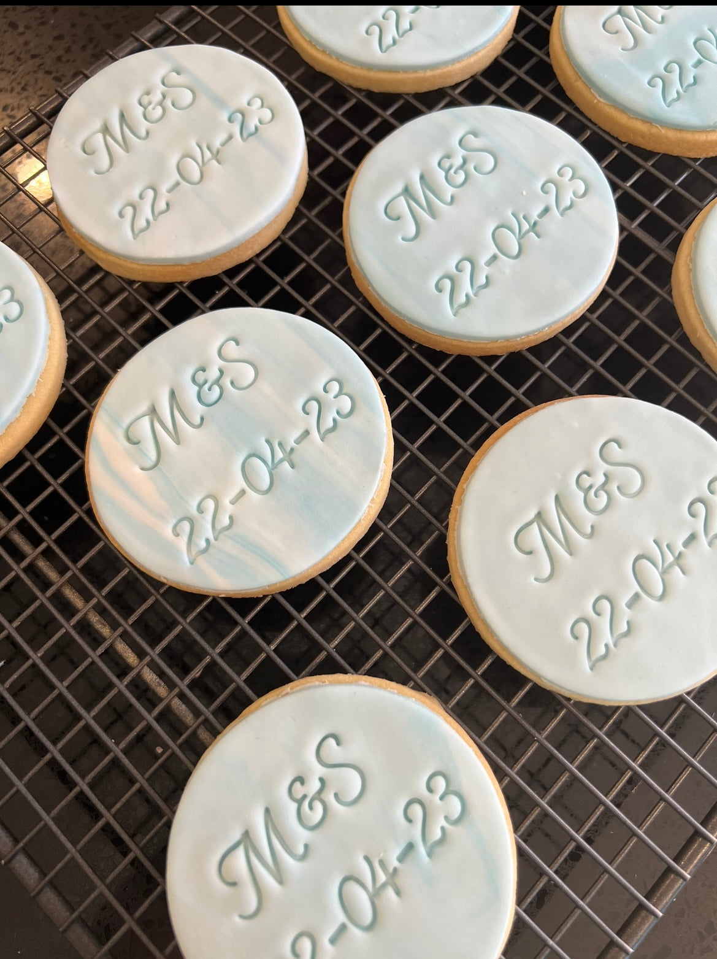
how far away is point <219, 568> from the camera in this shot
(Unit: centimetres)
I'd say 24.4 cm.

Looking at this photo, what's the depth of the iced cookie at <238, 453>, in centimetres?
Somewhere near 25.0 cm.

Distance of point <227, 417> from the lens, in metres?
That's 0.253 m.

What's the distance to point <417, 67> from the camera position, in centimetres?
It's roughly 27.8 cm from the lens.

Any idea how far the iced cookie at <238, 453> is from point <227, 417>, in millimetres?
I get 9 mm.

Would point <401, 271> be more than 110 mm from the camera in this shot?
yes

